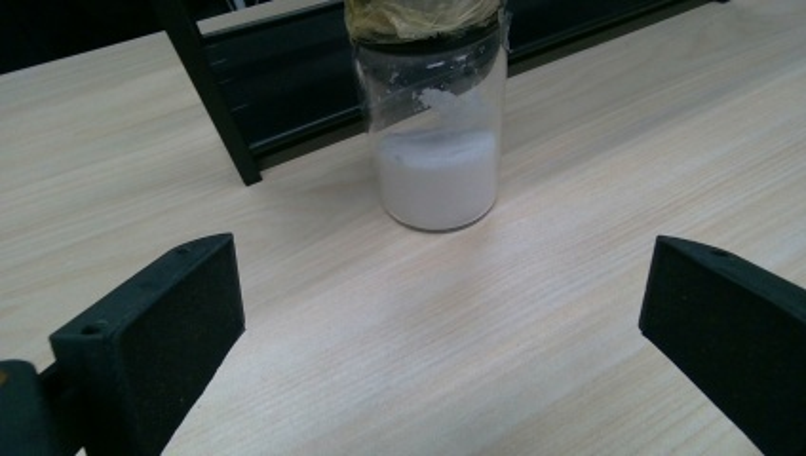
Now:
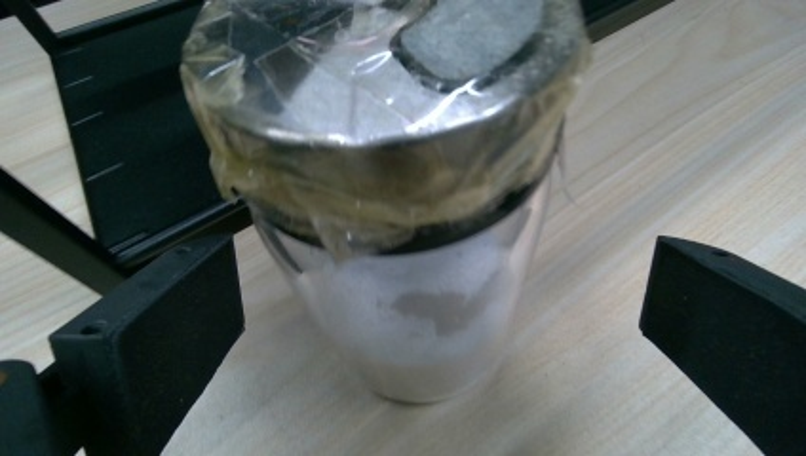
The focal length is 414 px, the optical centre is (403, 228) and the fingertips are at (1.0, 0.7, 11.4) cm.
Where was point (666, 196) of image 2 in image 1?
[625, 135]
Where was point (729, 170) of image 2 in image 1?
[677, 122]
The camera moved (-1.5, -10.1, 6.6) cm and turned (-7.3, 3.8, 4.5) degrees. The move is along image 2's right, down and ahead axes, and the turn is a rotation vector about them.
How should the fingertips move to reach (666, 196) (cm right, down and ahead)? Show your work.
Match in image 1: (625, 135)
Lens distortion: small
Corrected for the turn = (625, 135) rotated by (7.3, -3.8, -4.5) degrees = (589, 65)
Parallax in y = 65 - 196 = -131 px
Pixels from centre = 65 - 228 = -163 px
Depth = (focal length * move down - pixels from centre * move ahead) / parallax = (414 * (-10.1) - (-163) * 6.6) / (-131) = (-4181.4 - (-1075.8)) / (-131) = -3105.6 / (-131) = 23.7 cm
Right of the camera = (x - centre x) * depth / focal length = (666 - 403) * 23.7 / 414 = 15.1 cm
Down from the camera = (y - centre y) * depth / focal length = (196 - 228) * 23.7 / 414 = -1.8 cm
From the fingertips = (right, down, depth) - fingertips = (15.1, -1.8, 23.7) - (1.0, 0.7, 11.4) = (14.1, -2.5, 12.3) cm
Would closing now pinch that exact spot? no
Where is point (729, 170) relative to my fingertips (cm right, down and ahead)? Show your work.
Match in image 1: (677, 122)
Lens distortion: small
Corrected for the turn = (677, 122) rotated by (7.3, -3.8, -4.5) degrees = (639, 49)
Parallax in y = 49 - 170 = -121 px
Pixels from centre = 49 - 228 = -179 px
Depth = (focal length * move down - pixels from centre * move ahead) / parallax = (414 * (-10.1) - (-179) * 6.6) / (-121) = (-4181.4 - (-1181.4)) / (-121) = -3000 / (-121) = 24.8 cm
Right of the camera ~ 19.7 cm
Down from the camera ~ -3.6 cm
From the fingertips = (right, down, depth) - fingertips = (19.7, -3.6, 24.8) - (1.0, 0.7, 11.4) = (18.7, -4.3, 13.4) cm
Would closing now pinch that exact spot? no
